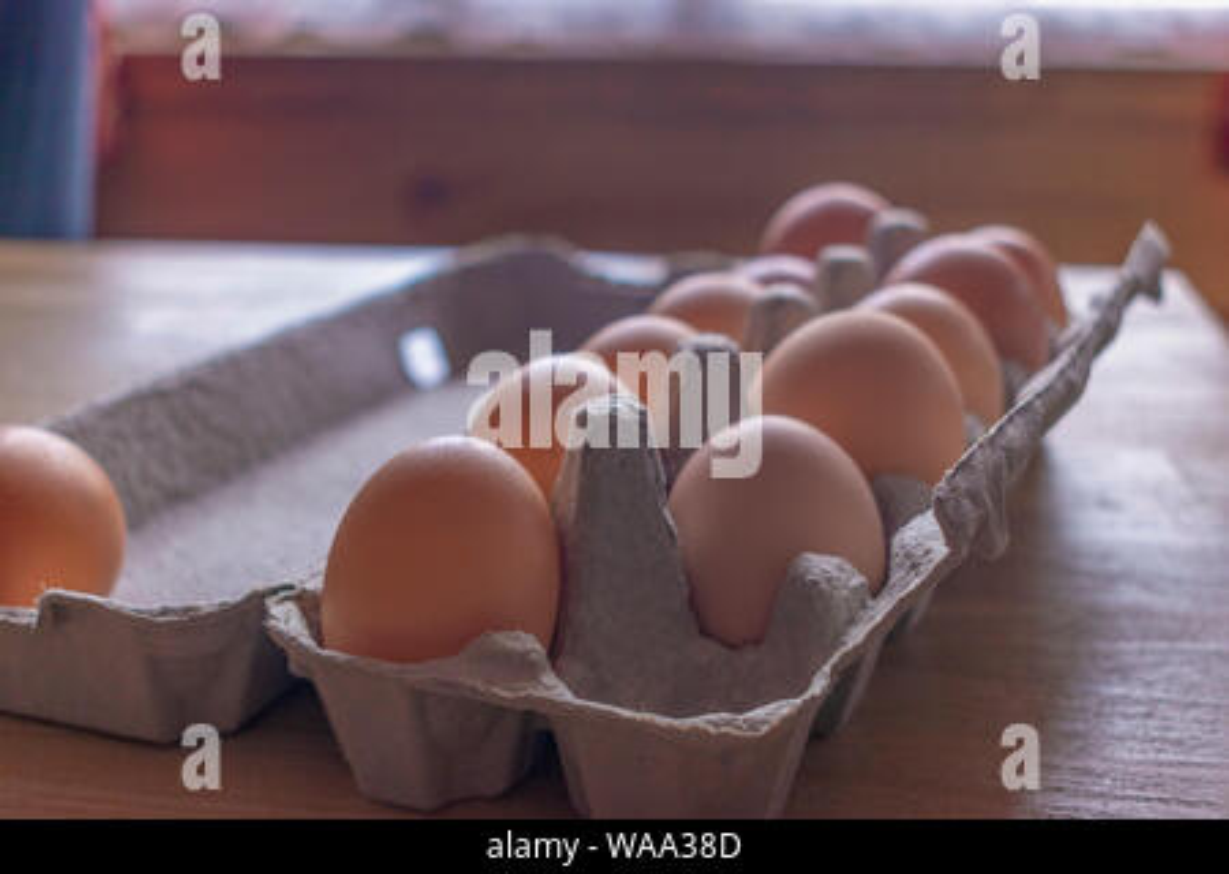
The spot at pixel (1, 700) lies at roughly forty-six centimetres from the camera.
The distance from the camera to the brown egg @ (441, 555) is forty-two centimetres.
In this image, the depth of the spot at pixel (681, 564) is roughly forty-five centimetres.
Seen from the camera, the spot at pixel (17, 531) lies at a depth of forty-nine centimetres.
Going straight from the spot at pixel (681, 564) to the brown egg @ (441, 555) covers five centimetres.
From where the picture was taken, the spot at pixel (826, 408) is about fifty centimetres away.
